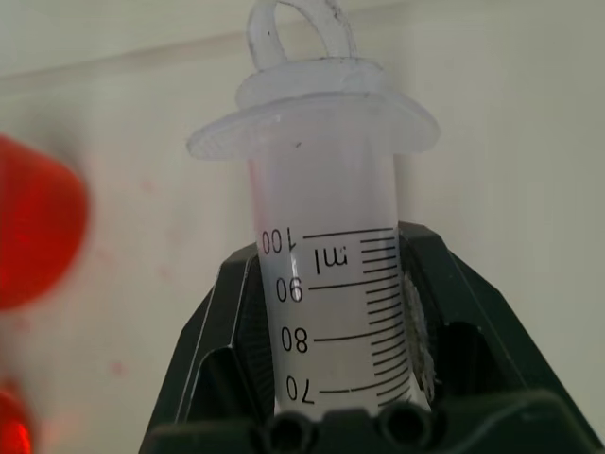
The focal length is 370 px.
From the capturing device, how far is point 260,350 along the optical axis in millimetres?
74

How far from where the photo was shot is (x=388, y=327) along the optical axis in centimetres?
7.9

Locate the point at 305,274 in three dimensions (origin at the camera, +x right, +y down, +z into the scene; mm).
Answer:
(2, 10, 76)

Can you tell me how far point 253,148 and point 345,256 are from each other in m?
0.03

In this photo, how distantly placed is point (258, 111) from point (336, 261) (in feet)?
0.11

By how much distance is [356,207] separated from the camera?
0.253 ft

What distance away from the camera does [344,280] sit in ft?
0.25

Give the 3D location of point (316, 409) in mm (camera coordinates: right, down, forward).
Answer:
(4, 38, 77)

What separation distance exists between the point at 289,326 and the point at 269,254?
1.6 cm

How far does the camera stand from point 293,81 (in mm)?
76

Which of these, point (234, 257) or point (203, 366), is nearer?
point (203, 366)

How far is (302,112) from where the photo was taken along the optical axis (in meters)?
0.08

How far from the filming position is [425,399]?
7.9 centimetres

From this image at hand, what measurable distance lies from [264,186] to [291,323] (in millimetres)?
30

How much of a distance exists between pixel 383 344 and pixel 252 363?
0.03 metres

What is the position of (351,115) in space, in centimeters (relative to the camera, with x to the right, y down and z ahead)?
(1.1, -2.3, 7.7)

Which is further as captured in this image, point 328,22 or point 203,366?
point 328,22

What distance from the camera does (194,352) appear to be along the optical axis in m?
0.06

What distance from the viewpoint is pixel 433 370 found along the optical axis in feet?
0.22
